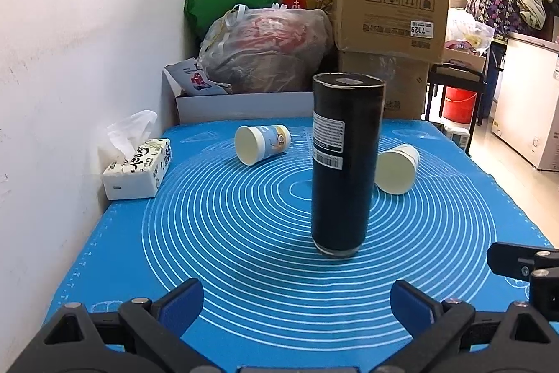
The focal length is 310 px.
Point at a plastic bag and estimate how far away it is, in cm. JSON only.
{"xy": [256, 50], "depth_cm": 73.1}
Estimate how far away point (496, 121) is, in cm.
203.1
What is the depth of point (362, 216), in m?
0.329
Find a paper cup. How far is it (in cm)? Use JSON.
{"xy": [396, 164], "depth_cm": 44.4}
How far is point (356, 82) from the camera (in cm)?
26.0
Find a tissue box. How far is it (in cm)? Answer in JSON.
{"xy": [138, 177], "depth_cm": 43.2}
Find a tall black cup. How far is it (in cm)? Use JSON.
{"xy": [347, 99], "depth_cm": 24.9}
